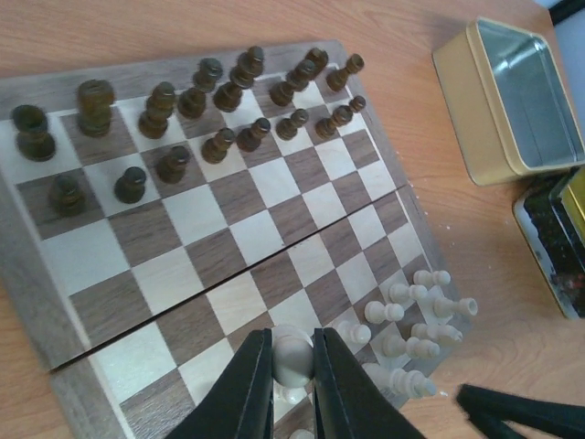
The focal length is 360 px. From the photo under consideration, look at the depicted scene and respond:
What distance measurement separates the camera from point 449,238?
1.218 feet

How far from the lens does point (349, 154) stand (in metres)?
0.289

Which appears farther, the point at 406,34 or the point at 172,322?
the point at 406,34

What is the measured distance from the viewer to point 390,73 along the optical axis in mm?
384

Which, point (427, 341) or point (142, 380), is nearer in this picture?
point (142, 380)

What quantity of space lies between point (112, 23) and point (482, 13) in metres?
0.535

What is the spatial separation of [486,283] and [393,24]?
12.20 inches

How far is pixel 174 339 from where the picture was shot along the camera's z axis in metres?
0.191

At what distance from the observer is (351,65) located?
273 mm

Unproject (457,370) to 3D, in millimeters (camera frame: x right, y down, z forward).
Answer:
(158, 141, 333)

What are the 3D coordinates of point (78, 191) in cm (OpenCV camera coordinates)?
(-9.8, -1.3, 16.5)

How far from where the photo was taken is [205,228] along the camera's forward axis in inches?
8.41

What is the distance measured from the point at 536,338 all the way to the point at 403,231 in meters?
0.256

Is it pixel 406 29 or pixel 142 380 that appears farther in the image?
pixel 406 29

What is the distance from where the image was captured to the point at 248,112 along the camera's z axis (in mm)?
249

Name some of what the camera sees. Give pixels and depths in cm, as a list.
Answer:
- board (183, 247): 20.5 cm

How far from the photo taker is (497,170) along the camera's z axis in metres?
0.390

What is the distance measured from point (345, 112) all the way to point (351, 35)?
0.508 ft
